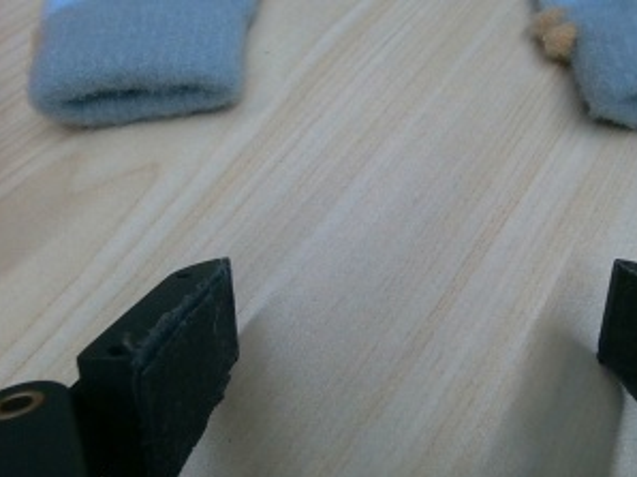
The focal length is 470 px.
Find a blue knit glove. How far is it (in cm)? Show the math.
Pixel: (137, 58)
Edge pixels: (33, 63), (242, 63)
Size in pixels = 242 − 33 = 209 px
True size ≈ 5.5 cm
Distance from the camera = focal length × true size / size in pixels = 470 × 5.5 / 209 = 12.4 cm
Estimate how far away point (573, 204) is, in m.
0.123
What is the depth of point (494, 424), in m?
0.097
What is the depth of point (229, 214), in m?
0.120
